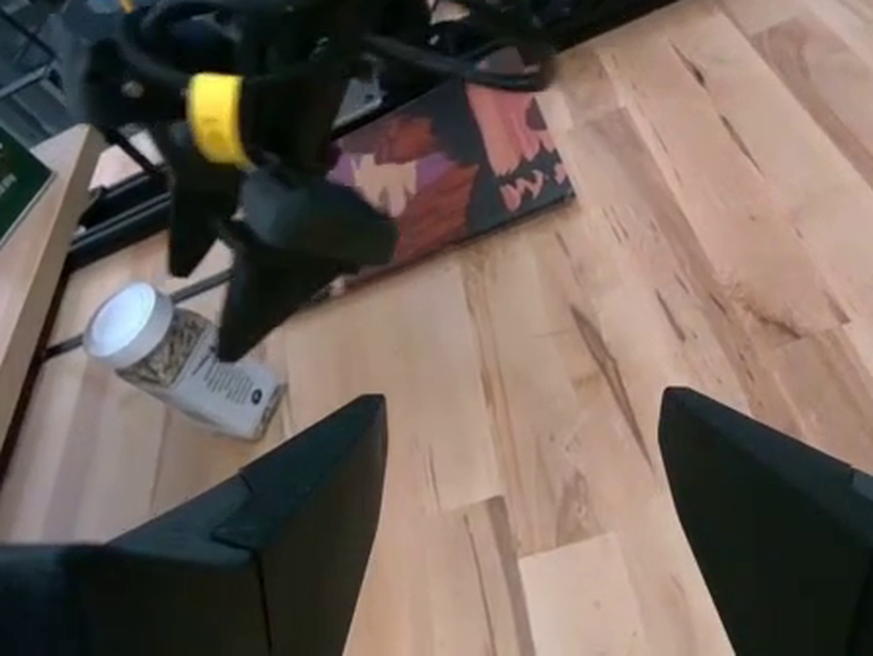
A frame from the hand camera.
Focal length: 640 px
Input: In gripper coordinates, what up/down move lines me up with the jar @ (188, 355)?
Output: Down: 7.8 cm
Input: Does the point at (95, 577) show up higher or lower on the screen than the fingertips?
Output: Lower
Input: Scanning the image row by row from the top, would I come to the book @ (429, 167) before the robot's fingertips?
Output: Yes
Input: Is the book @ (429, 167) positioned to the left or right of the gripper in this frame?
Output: Left
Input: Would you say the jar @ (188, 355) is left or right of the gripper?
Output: Left
